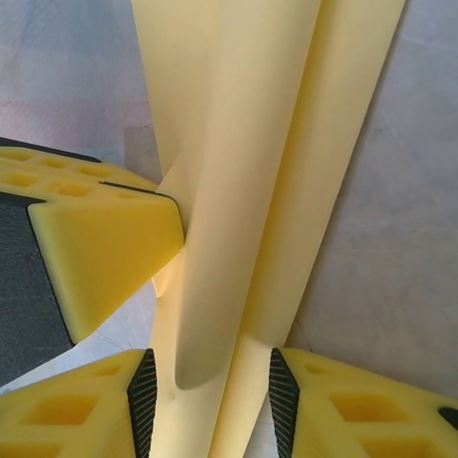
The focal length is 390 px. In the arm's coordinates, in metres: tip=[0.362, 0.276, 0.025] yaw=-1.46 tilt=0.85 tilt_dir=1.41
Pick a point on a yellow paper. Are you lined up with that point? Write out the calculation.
Yellow paper: at (357, 21)
Going straight down, the gripper lands at: (225, 360)
Offset right in the picture ~ 0.024 m
Offset up in the picture ~ 0.073 m
Picture right, in the arm's axes = (cos(yaw), sin(yaw)) = (cos(-1.46), sin(-1.46)) = (0.111, -0.994)
Picture up, in the arm's axes = (-sin(yaw), cos(yaw)) = (0.994, 0.111)
Move = offset right * picture right + offset up * picture up = 0.024 * (0.111, -0.994) + 0.073 * (0.994, 0.111) = (0.075, -0.016) m
Target = tip + move = (0.362, 0.276) + (0.075, -0.016) = (0.437, 0.260) m
Length of the move = sqrt(0.075**2 + (-0.016)**2) = 0.077 m
Lined up (within 0.02 m)? 0.077 >= 0.02, so no
